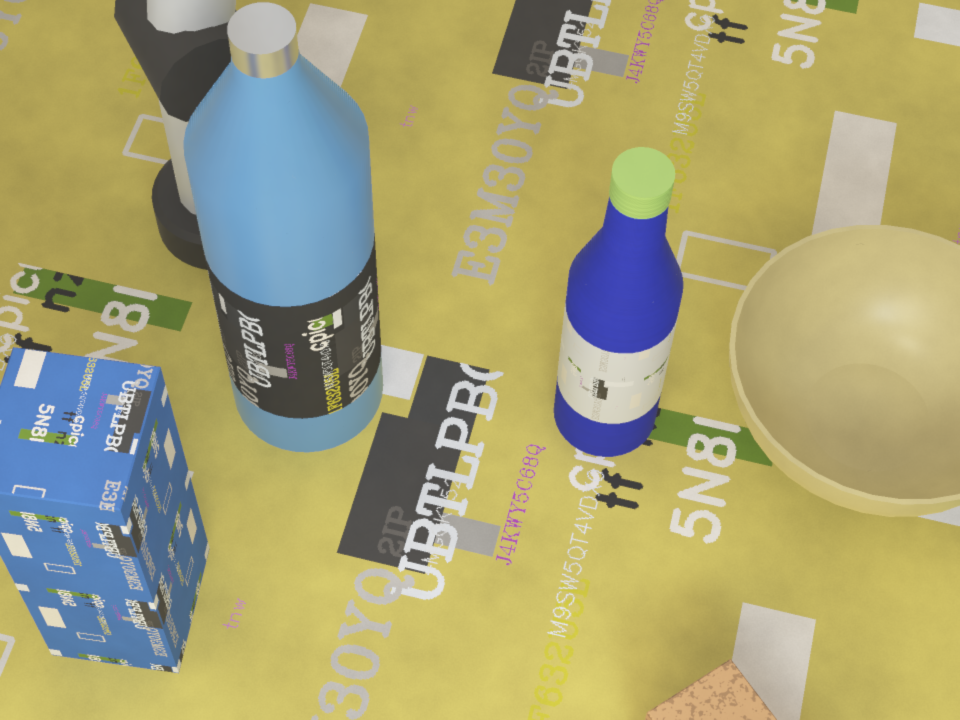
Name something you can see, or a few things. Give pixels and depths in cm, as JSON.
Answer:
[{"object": "bowl", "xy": [856, 367], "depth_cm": 103.4}, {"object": "box", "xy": [98, 509], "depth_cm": 76.5}]

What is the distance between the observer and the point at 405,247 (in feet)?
3.54

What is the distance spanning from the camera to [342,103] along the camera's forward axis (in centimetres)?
81.1

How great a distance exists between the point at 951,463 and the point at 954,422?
3.0 cm

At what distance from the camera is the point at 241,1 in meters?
1.18

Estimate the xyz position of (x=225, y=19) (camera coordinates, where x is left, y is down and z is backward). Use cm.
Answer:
(13.3, -17.9, -91.2)

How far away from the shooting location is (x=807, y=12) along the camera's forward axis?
1185 mm

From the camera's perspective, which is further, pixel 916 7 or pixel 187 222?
pixel 916 7

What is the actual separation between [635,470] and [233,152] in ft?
1.08

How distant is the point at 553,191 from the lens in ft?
3.62

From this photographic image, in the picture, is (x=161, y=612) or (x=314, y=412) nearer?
(x=161, y=612)

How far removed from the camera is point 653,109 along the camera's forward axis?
1138 millimetres

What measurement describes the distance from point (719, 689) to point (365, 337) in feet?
0.86

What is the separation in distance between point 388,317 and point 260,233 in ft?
0.79

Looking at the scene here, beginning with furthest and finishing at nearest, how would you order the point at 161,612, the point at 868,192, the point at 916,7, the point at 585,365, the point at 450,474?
1. the point at 916,7
2. the point at 868,192
3. the point at 450,474
4. the point at 585,365
5. the point at 161,612

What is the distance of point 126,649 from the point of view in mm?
911

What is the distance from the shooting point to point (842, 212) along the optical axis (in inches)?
43.23

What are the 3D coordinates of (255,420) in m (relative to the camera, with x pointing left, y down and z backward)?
(0.128, 0.034, -0.989)
